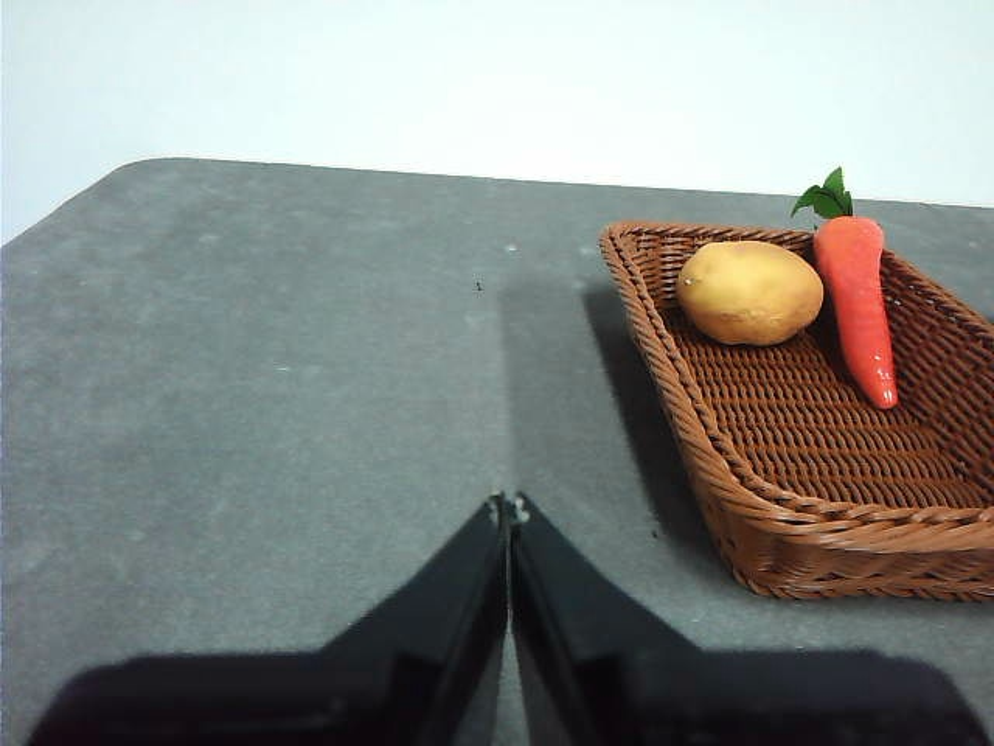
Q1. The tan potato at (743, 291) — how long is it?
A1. 8.6 cm.

